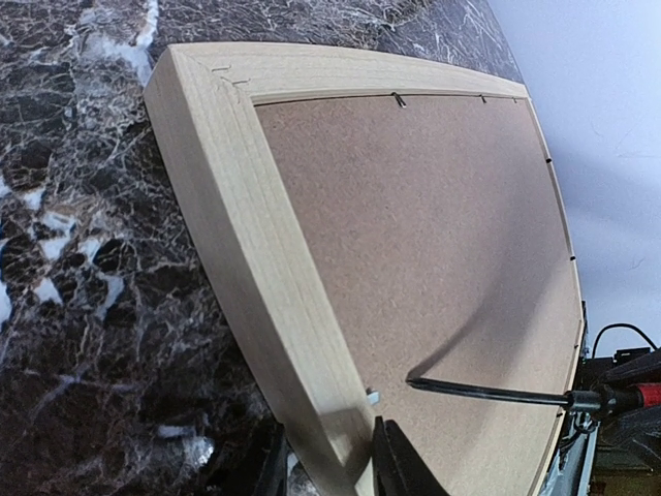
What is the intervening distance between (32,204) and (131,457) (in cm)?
6.9

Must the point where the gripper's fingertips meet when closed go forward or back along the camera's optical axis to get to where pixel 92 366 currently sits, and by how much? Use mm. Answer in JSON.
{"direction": "back", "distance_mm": 21}

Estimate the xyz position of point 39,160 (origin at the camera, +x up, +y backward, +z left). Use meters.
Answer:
(0.022, -0.068, 0.071)

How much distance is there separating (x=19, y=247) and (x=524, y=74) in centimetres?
76.1

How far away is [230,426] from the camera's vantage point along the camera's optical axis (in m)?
0.093

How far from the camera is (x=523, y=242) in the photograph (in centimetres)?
24.3

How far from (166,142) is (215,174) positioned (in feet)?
0.077

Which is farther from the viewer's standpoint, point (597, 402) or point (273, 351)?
point (597, 402)

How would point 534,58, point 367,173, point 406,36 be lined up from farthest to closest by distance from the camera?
point 534,58 → point 406,36 → point 367,173

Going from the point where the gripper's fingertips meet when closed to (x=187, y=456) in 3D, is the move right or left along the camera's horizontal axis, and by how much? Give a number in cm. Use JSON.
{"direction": "left", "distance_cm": 4.0}

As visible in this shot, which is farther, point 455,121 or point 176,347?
point 455,121

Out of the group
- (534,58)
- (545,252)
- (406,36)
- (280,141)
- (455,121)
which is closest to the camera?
(280,141)

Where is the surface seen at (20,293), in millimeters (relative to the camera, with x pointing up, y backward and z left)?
(-11, -62, 71)

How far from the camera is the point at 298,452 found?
3.96 inches

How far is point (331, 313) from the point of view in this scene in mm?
91

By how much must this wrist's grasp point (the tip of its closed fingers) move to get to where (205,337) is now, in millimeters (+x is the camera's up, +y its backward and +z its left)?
(29, -1, 35)

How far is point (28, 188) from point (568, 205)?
29.30 inches

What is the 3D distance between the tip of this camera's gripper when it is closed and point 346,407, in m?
0.012

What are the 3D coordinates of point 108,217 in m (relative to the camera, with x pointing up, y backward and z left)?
(0.008, -0.080, 0.055)

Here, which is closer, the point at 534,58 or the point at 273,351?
the point at 273,351

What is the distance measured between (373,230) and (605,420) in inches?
5.27

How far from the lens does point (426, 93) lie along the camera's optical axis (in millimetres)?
167

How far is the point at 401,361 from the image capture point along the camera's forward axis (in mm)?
125

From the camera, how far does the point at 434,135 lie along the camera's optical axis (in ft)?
0.543

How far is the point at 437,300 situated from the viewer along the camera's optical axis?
146mm

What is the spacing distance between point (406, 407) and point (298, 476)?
0.048 metres

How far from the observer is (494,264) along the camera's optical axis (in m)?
0.195
